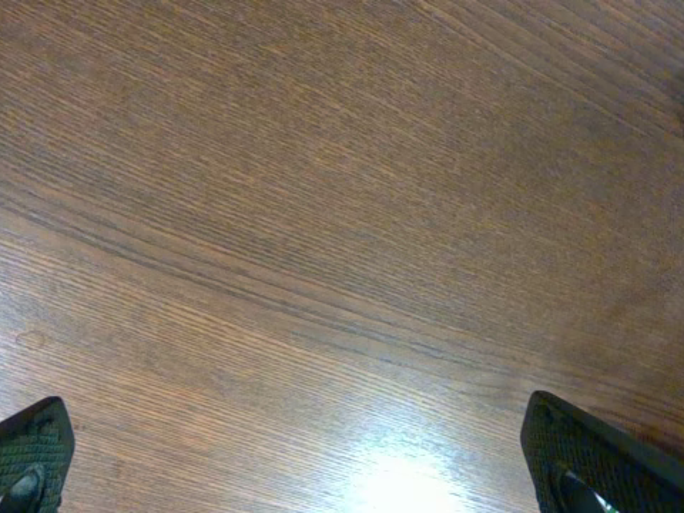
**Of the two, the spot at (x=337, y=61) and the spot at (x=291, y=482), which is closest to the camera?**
spot at (x=337, y=61)

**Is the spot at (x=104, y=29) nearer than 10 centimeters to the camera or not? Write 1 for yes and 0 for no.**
0

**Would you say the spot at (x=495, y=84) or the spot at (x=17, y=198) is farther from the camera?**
spot at (x=495, y=84)

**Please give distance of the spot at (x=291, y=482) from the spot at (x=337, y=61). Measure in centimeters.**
22.9

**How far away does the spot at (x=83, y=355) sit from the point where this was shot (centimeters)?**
22.6

